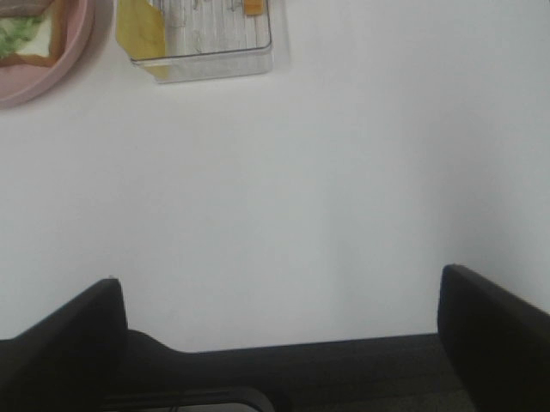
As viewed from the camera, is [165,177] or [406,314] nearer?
[406,314]

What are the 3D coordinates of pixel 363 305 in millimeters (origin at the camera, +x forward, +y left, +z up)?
(371, -76, -98)

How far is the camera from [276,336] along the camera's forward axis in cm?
37.0

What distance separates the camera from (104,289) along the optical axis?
4.21 inches

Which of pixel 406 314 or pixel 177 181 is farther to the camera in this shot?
pixel 177 181

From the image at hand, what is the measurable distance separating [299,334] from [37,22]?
381 mm

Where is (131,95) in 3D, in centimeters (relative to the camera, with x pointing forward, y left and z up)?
(42.5, 14.1, 9.4)

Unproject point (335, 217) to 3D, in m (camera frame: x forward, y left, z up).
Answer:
(0.387, -0.055, -0.024)

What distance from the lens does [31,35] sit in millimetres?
413

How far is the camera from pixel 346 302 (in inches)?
14.65

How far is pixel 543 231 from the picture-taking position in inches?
14.78

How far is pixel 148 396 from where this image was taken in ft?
1.209

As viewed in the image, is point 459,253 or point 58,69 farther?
point 58,69

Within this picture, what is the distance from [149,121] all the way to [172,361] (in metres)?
0.222

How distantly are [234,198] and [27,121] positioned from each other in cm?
22.1

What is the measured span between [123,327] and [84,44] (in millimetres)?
386

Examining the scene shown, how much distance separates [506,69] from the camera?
407 mm

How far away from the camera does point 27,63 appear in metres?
0.431

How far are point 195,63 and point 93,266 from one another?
20.6 cm

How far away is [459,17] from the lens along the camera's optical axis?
0.422 metres

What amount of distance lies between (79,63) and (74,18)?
4.5cm
